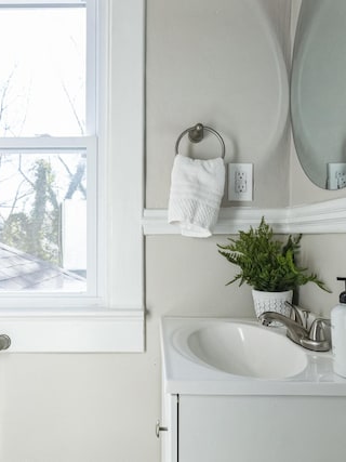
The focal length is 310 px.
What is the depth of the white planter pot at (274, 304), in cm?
86.5
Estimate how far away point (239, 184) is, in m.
1.011
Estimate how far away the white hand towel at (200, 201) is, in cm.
92.1
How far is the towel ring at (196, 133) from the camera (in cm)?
98.8
